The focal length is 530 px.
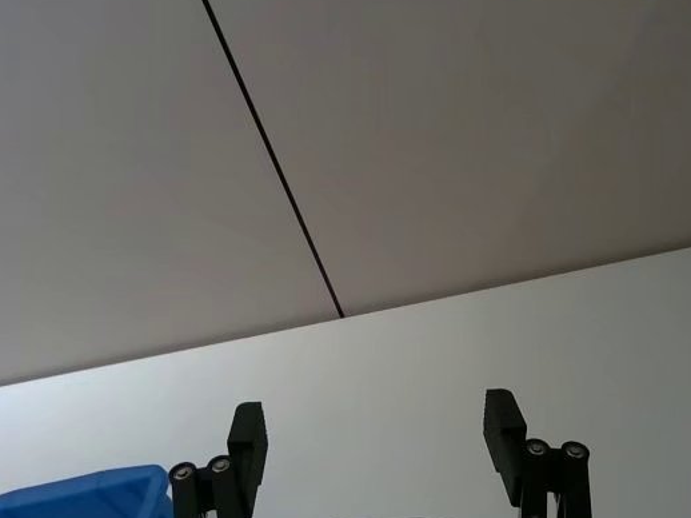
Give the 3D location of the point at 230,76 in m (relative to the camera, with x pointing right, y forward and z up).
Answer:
(-0.089, 0.412, 0.140)

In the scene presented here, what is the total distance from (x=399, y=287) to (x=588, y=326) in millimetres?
172

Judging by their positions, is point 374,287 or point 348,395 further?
point 374,287

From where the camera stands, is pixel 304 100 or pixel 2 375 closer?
pixel 304 100

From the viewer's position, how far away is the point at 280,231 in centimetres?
48.5

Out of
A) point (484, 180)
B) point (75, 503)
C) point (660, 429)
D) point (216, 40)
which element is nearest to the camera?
point (660, 429)

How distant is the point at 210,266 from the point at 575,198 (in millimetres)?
339

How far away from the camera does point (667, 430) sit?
327 mm

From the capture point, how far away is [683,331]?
15.09 inches

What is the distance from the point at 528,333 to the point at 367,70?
0.811 ft

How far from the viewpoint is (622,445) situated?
0.33m

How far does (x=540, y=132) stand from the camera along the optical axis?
0.41 metres

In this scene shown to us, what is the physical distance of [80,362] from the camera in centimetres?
61.6

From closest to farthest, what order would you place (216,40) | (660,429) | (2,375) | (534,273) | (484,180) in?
(660,429) → (216,40) → (484,180) → (534,273) → (2,375)

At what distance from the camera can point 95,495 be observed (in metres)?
0.35

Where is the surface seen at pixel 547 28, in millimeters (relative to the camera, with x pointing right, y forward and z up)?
(140, 364, 159)

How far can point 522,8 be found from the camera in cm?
35.9

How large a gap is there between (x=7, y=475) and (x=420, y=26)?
547 mm

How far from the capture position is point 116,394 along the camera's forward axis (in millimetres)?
547

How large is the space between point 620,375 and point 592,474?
8.4 centimetres

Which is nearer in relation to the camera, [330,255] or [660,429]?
[660,429]

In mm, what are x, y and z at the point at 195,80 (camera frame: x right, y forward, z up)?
(-117, 416, 139)

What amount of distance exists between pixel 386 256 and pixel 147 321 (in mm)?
273
